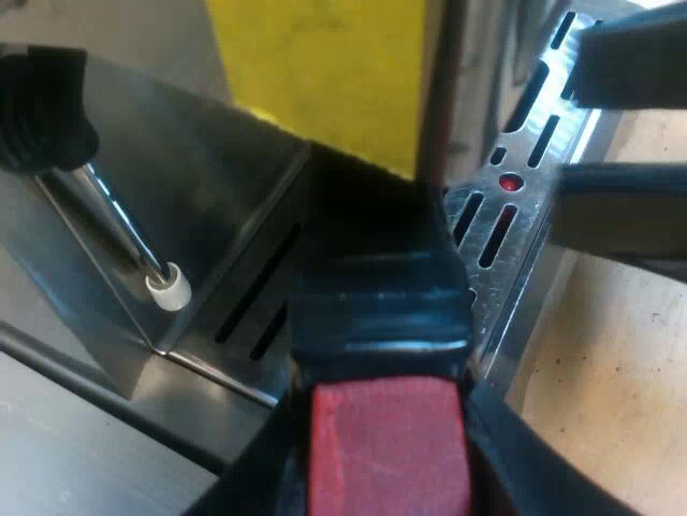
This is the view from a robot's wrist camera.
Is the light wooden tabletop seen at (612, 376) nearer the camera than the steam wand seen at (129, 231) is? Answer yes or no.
no

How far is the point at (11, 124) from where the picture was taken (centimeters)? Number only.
13.8

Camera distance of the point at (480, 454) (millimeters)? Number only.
89

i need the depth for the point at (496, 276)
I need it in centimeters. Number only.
26.8

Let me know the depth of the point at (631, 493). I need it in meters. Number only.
0.277

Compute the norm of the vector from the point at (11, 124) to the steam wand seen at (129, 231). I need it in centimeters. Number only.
6.3

